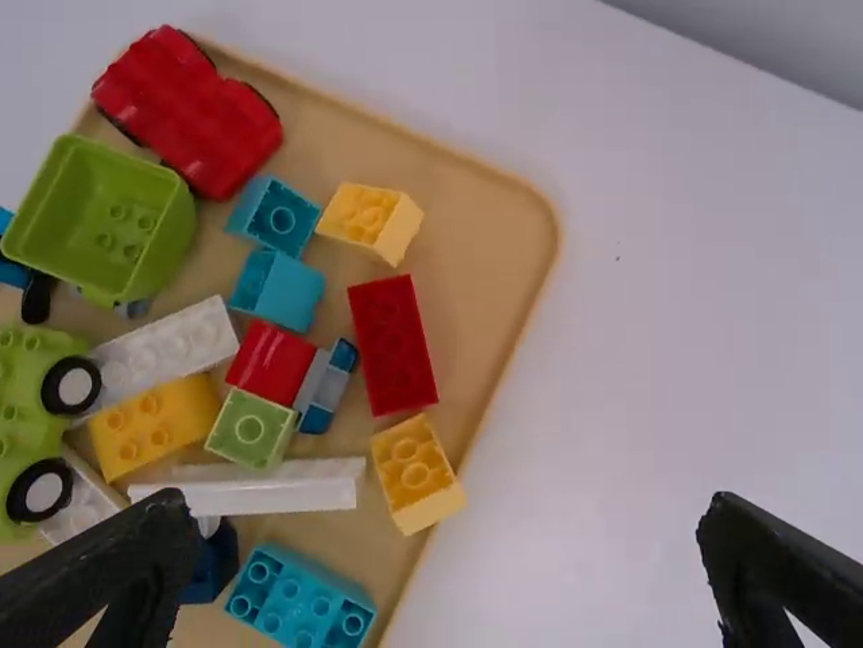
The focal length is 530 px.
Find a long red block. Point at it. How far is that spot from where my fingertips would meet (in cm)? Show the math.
Where the fingertips would meet: pixel (445, 520), depth ≈ 9.5 cm
Long red block: pixel (391, 344), depth ≈ 25.5 cm
Forward = object depth − fingertip depth = 25.5 − 9.5 = 16.0 cm
Right of the fingertips ≈ -2.5 cm
Down from the fingertips ≈ -2.7 cm
Total distance = √(forward² + right² + down²) = √(16.0² + (-2.5)² + (-2.7)²) = 16.4 cm
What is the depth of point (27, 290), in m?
0.266
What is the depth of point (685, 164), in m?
0.297
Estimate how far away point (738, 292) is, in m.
0.285
